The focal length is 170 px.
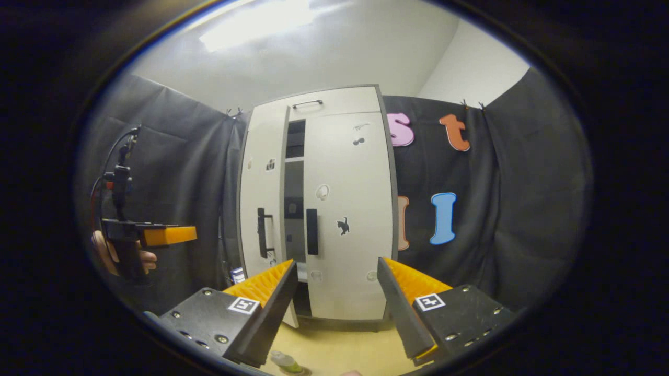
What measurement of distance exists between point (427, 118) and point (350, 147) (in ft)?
2.190

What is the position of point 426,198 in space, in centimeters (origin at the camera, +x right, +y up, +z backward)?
(46.0, -3.6, -75.7)

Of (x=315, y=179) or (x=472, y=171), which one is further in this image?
(x=472, y=171)

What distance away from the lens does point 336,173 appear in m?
0.467

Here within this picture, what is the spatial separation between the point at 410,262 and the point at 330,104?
0.913m

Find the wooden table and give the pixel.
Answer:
[340, 350]

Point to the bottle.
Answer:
(284,361)

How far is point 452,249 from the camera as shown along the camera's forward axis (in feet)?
2.335

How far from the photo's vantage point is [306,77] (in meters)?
1.562

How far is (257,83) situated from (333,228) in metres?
2.164

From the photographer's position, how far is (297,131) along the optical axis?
0.611m

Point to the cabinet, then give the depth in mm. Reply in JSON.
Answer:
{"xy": [318, 209], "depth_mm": 461}

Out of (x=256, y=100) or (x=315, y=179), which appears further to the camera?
(x=256, y=100)

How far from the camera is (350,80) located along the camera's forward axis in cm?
166.3

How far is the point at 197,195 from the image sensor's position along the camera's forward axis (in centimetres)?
69.8

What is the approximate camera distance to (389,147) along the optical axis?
0.451 metres

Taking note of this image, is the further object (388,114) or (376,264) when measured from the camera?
(388,114)

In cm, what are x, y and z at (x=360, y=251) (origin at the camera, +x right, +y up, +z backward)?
(6.9, -18.6, -42.5)

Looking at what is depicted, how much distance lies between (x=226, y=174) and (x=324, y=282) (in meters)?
0.931

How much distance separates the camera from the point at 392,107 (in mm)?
821
